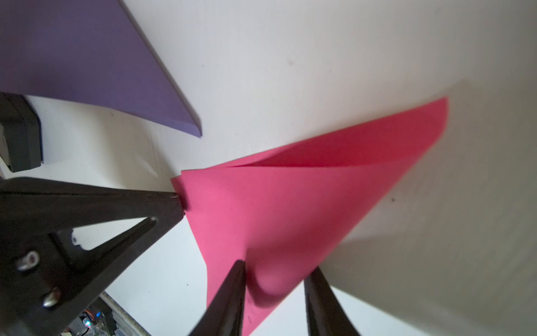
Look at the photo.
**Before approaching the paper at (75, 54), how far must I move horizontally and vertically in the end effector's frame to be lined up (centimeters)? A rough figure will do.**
10 cm left / 9 cm up

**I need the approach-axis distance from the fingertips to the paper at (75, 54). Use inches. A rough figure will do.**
2 in

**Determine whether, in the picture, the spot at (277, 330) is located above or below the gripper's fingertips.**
below

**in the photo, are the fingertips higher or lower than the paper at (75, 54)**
lower

